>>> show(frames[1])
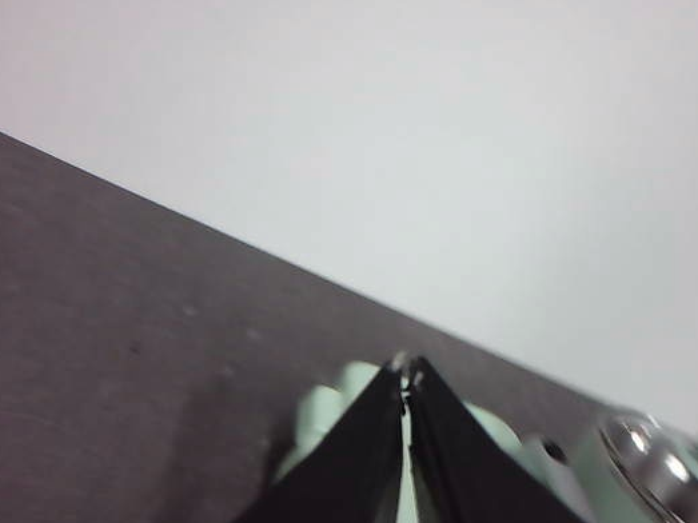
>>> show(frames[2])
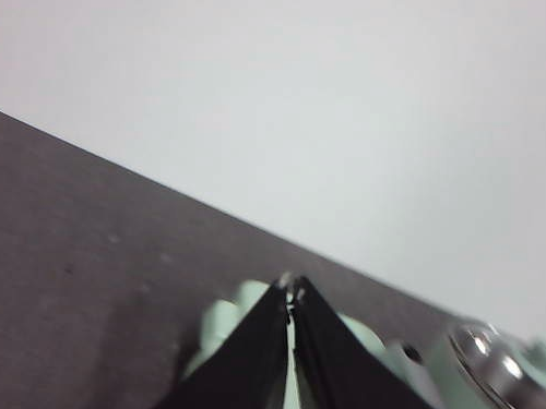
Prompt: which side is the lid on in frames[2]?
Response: Right.

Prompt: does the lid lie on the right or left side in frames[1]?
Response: Right.

